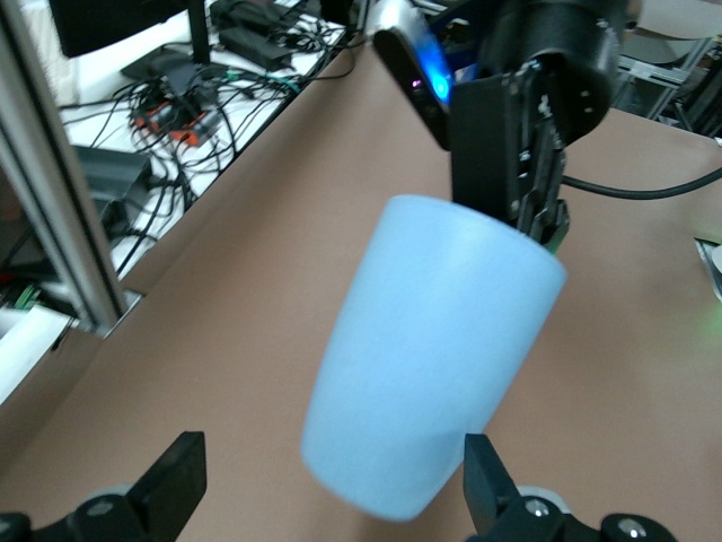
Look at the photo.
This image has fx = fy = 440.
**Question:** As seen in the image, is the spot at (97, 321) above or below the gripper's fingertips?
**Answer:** Above.

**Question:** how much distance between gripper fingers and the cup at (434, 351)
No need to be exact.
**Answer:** 2 in.

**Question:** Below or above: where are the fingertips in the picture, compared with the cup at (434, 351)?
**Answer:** Below.

